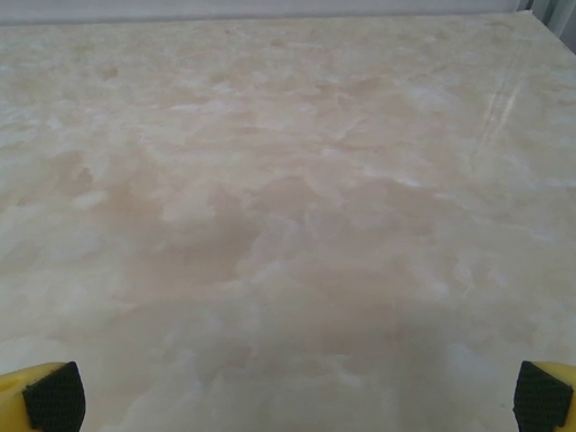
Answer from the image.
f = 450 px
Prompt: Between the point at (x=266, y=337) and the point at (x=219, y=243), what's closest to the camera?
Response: The point at (x=266, y=337).

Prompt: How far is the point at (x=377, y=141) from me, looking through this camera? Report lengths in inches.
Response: 10.9in, roughly.

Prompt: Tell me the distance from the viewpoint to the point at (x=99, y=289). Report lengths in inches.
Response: Approximately 8.0in.

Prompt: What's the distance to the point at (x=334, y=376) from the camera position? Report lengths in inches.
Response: About 7.0in.

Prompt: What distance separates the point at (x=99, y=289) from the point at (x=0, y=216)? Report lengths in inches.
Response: About 3.0in, straight-line.

